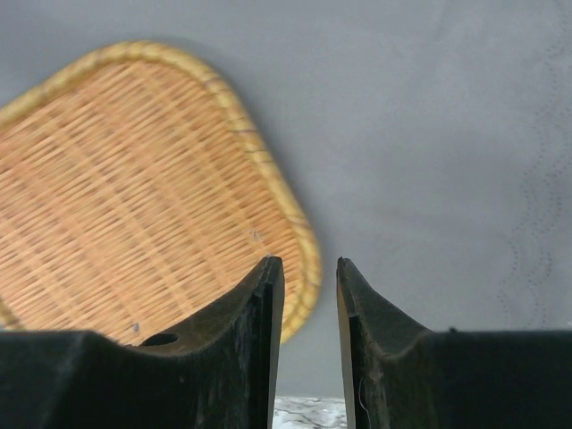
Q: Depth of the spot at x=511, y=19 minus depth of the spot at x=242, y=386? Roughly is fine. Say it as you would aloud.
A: Fourteen centimetres.
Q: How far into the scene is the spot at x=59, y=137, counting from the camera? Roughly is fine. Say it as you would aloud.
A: Twenty-four centimetres.
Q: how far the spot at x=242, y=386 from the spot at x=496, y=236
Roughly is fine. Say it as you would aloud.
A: Twenty-three centimetres.
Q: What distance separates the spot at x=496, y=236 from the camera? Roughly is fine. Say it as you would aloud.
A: Twenty-five centimetres.
